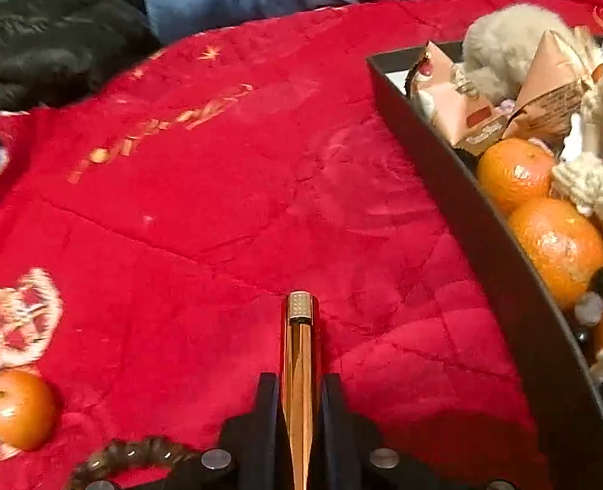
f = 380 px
Between point (157,303) and point (453,301), the one closer to the camera is point (453,301).
Between point (556,194) and point (67,241), the one closer to the camera is point (556,194).
Between point (298,442) and point (467,155), the one closer to the camera is point (298,442).
Along the camera's viewing axis, point (545,120) is 13.2 cm out.
